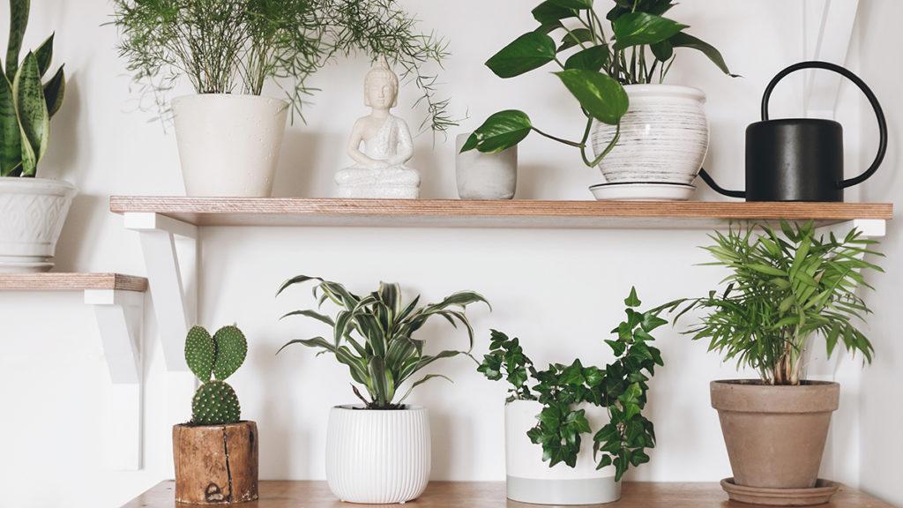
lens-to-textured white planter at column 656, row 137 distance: 1.60 m
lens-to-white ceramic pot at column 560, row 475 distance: 1.60 m
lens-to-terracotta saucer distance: 1.58 m
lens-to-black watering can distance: 1.62 m
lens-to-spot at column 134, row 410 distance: 1.74 m
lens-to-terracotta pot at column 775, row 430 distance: 1.58 m
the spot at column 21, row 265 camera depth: 1.65 m
